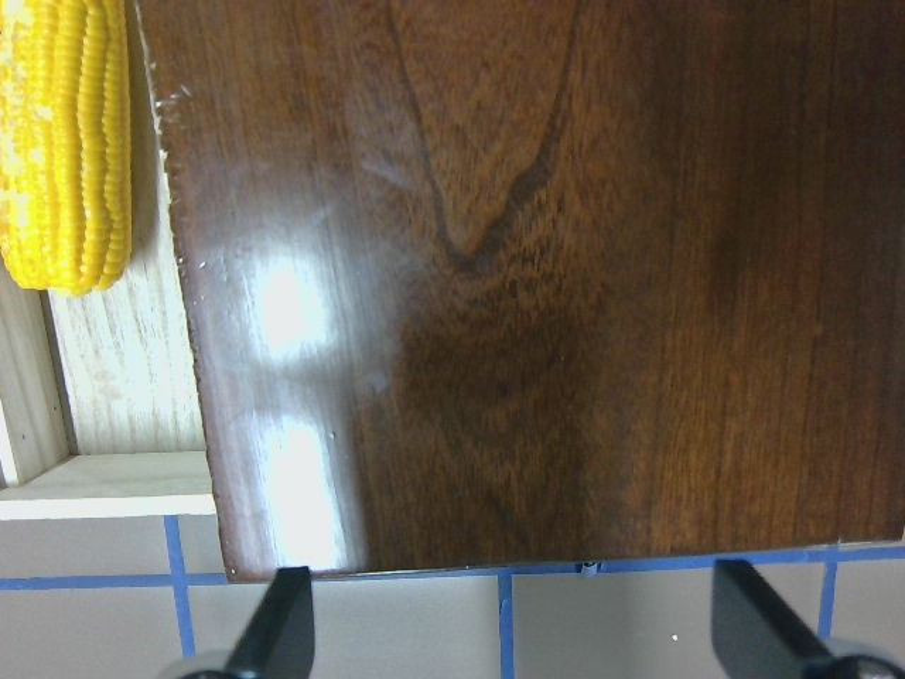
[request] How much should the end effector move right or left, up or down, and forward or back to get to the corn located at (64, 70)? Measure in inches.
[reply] 6.6 inches to the left / 6.0 inches up / 4.4 inches forward.
